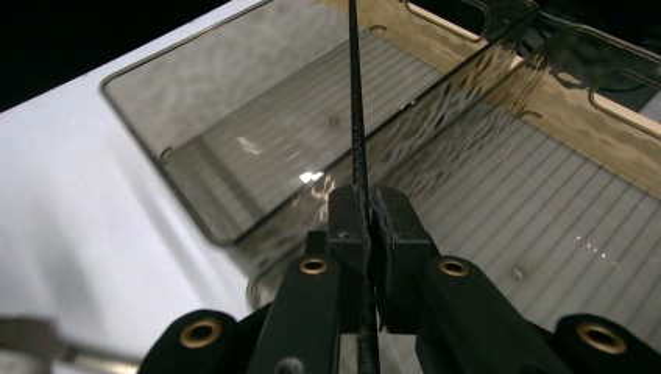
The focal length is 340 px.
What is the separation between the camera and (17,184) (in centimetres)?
27.8

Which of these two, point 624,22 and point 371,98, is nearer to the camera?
point 371,98

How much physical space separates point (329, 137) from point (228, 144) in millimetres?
85

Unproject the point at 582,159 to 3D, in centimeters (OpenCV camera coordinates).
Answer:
(18.5, -2.0, 24.7)

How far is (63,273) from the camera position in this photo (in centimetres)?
23.2

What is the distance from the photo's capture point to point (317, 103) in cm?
29.7

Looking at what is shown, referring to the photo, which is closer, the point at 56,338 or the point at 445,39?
the point at 56,338

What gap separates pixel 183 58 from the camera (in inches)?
9.51

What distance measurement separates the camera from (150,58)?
0.23 meters

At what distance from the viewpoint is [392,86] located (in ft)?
0.99

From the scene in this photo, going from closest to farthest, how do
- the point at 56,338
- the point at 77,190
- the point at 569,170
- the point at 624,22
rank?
1. the point at 56,338
2. the point at 569,170
3. the point at 77,190
4. the point at 624,22

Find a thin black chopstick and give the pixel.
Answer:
(357,94)

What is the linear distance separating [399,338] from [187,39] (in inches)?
9.41

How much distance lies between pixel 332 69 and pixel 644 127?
0.24 metres

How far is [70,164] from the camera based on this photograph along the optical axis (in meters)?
0.28

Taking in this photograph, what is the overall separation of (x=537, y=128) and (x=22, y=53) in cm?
54.2

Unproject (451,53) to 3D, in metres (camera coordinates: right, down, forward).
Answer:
(0.108, -0.119, 0.302)

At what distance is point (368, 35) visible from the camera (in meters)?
0.34
